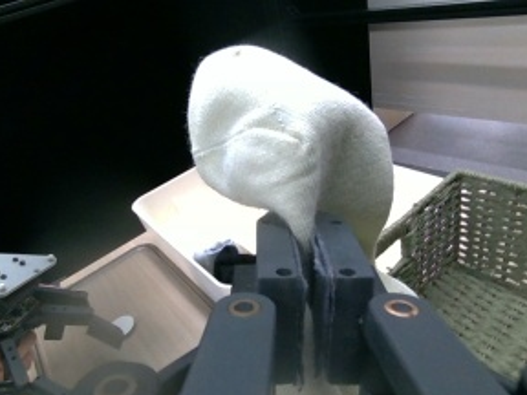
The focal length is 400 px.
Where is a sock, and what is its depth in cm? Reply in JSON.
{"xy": [288, 145], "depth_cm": 9.5}
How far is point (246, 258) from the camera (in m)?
0.427
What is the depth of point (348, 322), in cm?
7.7
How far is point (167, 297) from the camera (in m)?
0.518
